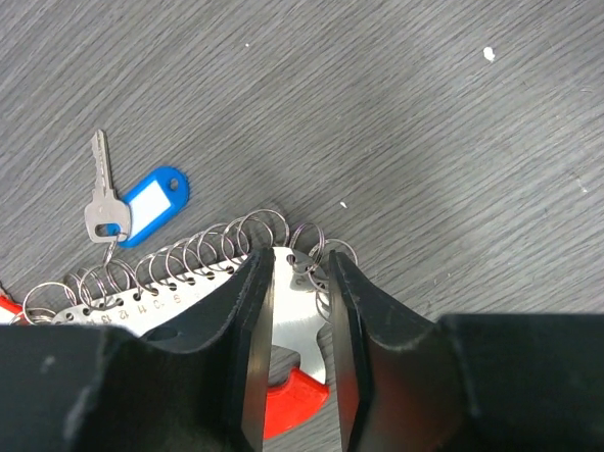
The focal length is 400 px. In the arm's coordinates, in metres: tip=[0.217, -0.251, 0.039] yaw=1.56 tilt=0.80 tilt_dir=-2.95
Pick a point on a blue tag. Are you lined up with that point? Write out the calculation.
Blue tag: pixel (159, 196)
Going straight down, the gripper lands at: (312, 246)
Offset right in the picture ~ -0.070 m
Offset up in the picture ~ 0.020 m
Picture right, in the arm's axes = (cos(yaw), sin(yaw)) = (cos(1.56), sin(1.56)) = (0.011, 1.000)
Picture up, in the arm's axes = (-sin(yaw), cos(yaw)) = (-1.000, 0.011)
Move = offset right * picture right + offset up * picture up = -0.070 * (0.011, 1.000) + 0.020 * (-1.000, 0.011) = (-0.021, -0.070) m
Goal = tip + move = (0.217, -0.251) + (-0.021, -0.070) = (0.196, -0.321) m
Distance to move = sqrt((-0.021)**2 + (-0.070)**2) = 0.073 m
Lined up (within 0.02 m)? 0.073 >= 0.02, so no
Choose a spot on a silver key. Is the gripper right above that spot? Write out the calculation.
Silver key: pixel (105, 211)
Going straight down, the gripper lands at: (312, 246)
Offset right in the picture ~ -0.099 m
Offset up in the picture ~ 0.013 m
Picture right, in the arm's axes = (cos(yaw), sin(yaw)) = (cos(1.56), sin(1.56)) = (0.011, 1.000)
Picture up, in the arm's axes = (-sin(yaw), cos(yaw)) = (-1.000, 0.011)
Move = offset right * picture right + offset up * picture up = -0.099 * (0.011, 1.000) + 0.013 * (-1.000, 0.011) = (-0.014, -0.099) m
Goal = tip + move = (0.217, -0.251) + (-0.014, -0.099) = (0.203, -0.350) m
Distance to move = sqrt((-0.014)**2 + (-0.099)**2) = 0.100 m
Lined up (within 0.02 m)? 0.100 >= 0.02, so no
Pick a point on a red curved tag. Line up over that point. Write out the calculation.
Red curved tag: pixel (293, 401)
Going straight down, the gripper lands at: (312, 246)
Offset right in the picture ~ -0.008 m
Offset up in the picture ~ -0.072 m
Picture right, in the arm's axes = (cos(yaw), sin(yaw)) = (cos(1.56), sin(1.56)) = (0.011, 1.000)
Picture up, in the arm's axes = (-sin(yaw), cos(yaw)) = (-1.000, 0.011)
Move = offset right * picture right + offset up * picture up = -0.008 * (0.011, 1.000) + (-0.072) * (-1.000, 0.011) = (0.072, -0.009) m
Goal = tip + move = (0.217, -0.251) + (0.072, -0.009) = (0.289, -0.260) m
Distance to move = sqrt(0.072**2 + (-0.009)**2) = 0.073 m
Lined up before the move (within 0.02 m)? 0.073 >= 0.02, so no
